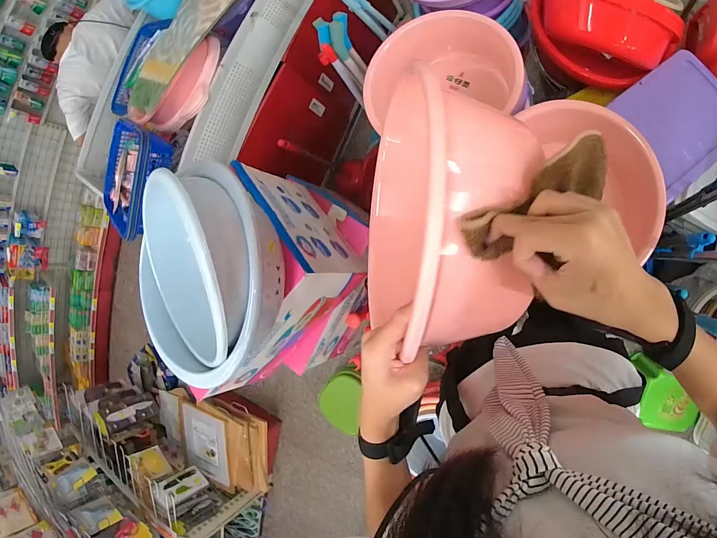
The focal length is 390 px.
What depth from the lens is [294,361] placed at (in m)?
1.028

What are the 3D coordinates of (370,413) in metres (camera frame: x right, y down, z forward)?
(0.007, 0.134, 0.340)

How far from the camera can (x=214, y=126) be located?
897mm

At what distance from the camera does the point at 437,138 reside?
0.862ft

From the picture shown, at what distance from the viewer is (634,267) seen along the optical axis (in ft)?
0.699

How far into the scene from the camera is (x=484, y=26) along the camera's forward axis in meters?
0.621

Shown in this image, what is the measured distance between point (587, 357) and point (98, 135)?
1.575 m

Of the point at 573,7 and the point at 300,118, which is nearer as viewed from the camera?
the point at 573,7

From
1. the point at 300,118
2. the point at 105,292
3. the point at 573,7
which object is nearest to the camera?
the point at 573,7

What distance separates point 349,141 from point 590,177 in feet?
4.168

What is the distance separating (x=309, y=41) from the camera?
1022 mm

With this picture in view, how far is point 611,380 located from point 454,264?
0.290 m

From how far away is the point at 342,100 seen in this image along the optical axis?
4.291ft

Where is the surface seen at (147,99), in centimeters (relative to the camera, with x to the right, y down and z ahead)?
(-61.0, -44.3, 87.4)

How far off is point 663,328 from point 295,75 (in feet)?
3.703

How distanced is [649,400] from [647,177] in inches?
32.07

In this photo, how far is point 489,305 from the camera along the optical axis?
32.6 centimetres

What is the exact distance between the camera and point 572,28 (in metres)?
0.634

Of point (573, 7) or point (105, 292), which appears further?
point (105, 292)

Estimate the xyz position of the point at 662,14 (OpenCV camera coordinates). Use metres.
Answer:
(0.615, -0.548, 0.484)

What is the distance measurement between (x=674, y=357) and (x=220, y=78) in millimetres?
1036

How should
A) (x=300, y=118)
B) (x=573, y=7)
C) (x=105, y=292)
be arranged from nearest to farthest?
(x=573, y=7)
(x=300, y=118)
(x=105, y=292)
